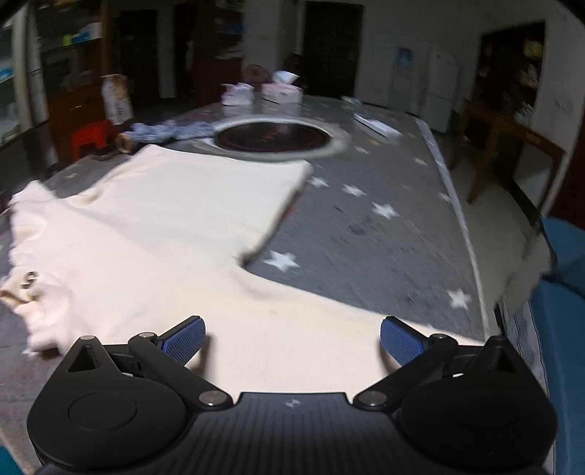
Estimate the distance that separates the grey star-patterned table at (384,227) and pixel (358,112). I need it in millimetres.
=> Around 642 mm.
Estimate the distance that separates the cream sweatshirt at (176,219) and the round black hob at (272,137). I need it in millimetres.
=> Around 320 mm.
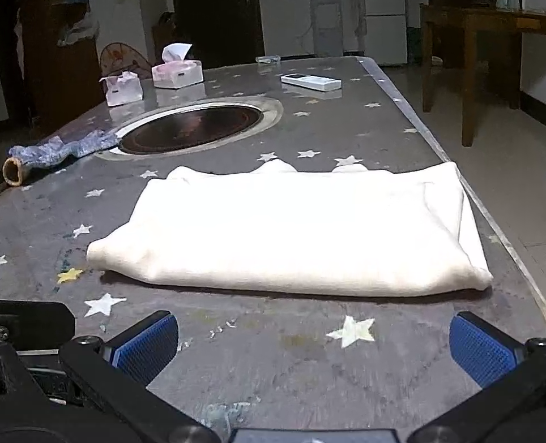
Estimate the distance that separates pixel (265,302) and pixel (489,108). I need it in millimetres.
=> Around 3117 mm.
Estimate the distance that separates pixel (200,292) and pixel (430,295). I need it in millimetres.
=> Around 149 mm.
